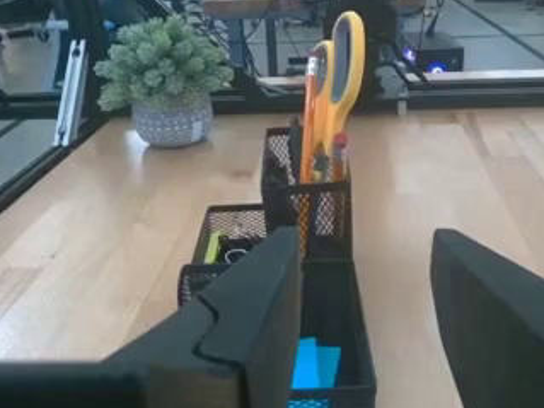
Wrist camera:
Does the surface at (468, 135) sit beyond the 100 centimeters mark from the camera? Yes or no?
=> No
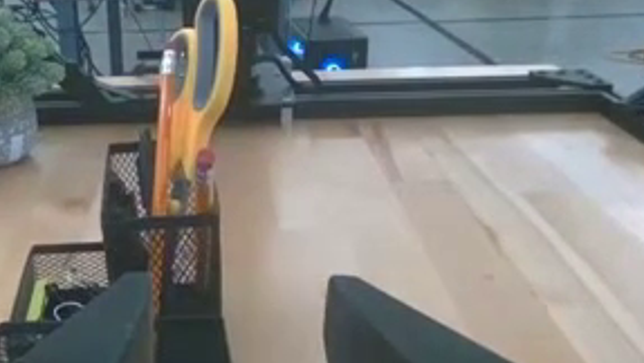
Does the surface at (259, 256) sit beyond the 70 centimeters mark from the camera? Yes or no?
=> No
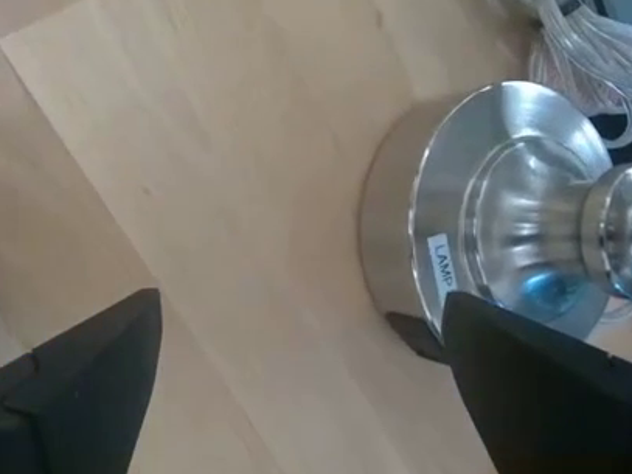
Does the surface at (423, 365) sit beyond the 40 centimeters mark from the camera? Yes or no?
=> No
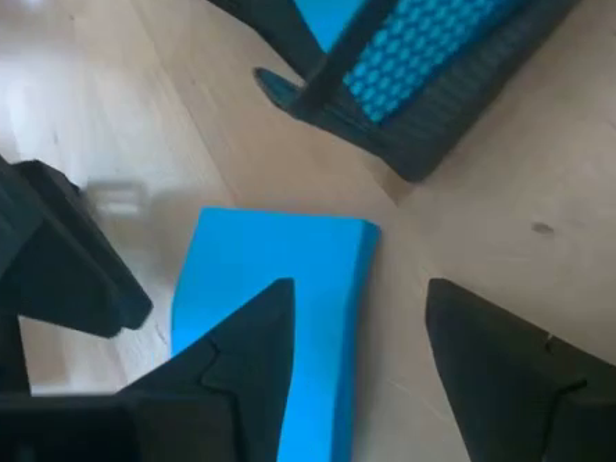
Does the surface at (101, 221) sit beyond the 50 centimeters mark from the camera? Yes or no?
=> No
